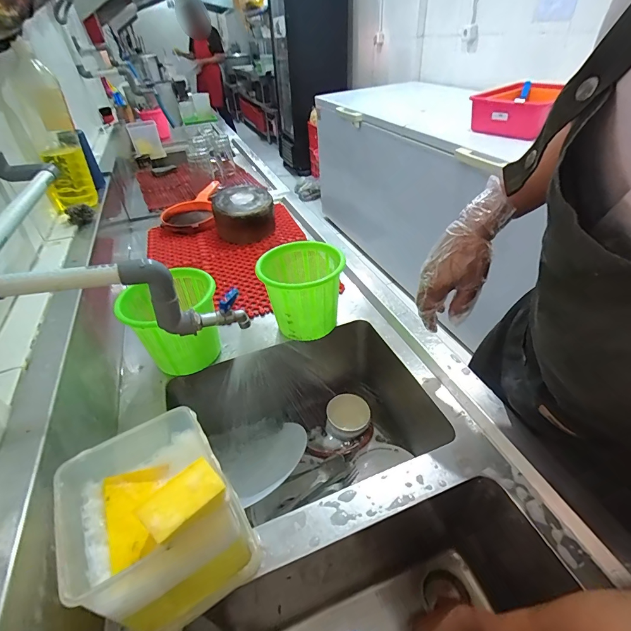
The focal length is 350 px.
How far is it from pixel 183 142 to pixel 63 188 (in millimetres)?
1661

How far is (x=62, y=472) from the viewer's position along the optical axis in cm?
35.1

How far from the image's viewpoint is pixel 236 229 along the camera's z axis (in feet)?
3.36

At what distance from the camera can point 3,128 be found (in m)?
0.73

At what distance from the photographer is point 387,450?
0.73 metres

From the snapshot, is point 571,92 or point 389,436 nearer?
point 571,92

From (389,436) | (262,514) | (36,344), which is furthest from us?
(389,436)

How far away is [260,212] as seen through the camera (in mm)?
1036

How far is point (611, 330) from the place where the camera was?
0.743 feet

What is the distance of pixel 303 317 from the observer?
65.0cm

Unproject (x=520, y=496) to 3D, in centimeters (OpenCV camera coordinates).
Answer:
(25.6, 22.6, 44.4)

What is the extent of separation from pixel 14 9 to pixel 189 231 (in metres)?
0.57

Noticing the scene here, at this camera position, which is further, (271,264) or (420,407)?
(420,407)

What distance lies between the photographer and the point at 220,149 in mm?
1602

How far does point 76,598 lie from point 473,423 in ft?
1.61

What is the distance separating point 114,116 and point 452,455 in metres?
2.52

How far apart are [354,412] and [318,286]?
1.149ft

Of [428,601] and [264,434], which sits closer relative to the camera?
[428,601]

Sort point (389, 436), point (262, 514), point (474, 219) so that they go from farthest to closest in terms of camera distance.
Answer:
point (389, 436) → point (262, 514) → point (474, 219)

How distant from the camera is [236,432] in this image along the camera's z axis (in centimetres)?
78.6

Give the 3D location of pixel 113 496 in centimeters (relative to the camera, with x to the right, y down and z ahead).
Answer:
(-20.9, 18.7, 36.7)

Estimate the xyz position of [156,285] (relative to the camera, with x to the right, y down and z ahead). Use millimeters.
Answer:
(-177, -33, 394)
